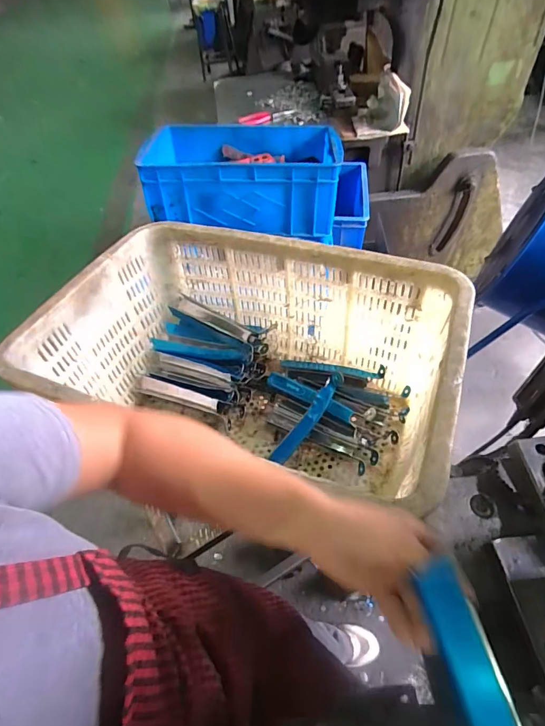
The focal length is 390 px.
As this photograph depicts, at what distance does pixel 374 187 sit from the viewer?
138.3 cm

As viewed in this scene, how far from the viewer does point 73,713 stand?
19.4 cm

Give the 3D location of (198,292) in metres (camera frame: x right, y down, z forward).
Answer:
(-0.148, -0.136, 0.789)

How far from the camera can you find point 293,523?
0.954 feet

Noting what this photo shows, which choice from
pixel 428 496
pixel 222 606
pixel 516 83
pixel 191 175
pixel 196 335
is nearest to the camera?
pixel 428 496

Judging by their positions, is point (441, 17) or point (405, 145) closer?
point (441, 17)

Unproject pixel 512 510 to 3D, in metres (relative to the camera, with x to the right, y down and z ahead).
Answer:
(0.290, 0.180, 0.463)

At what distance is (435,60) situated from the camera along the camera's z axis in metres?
1.110

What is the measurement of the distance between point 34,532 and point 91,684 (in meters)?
0.091

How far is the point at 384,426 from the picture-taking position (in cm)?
69.6

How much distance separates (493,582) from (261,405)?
0.463m

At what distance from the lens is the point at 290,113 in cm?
118.1

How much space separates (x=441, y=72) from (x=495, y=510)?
121.2cm

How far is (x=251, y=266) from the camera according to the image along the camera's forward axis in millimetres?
702

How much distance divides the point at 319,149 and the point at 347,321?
0.606 m

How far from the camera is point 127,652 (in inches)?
8.62

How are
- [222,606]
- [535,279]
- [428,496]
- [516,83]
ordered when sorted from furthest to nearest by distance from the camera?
[516,83], [535,279], [222,606], [428,496]

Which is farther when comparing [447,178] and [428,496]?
[447,178]

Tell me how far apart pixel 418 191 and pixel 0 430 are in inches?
55.39

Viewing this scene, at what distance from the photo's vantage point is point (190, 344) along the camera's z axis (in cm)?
77.4

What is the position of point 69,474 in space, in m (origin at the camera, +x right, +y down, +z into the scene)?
(-0.140, 0.078, 0.267)

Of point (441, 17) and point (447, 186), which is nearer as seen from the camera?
point (441, 17)

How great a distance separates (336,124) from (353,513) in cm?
114.7
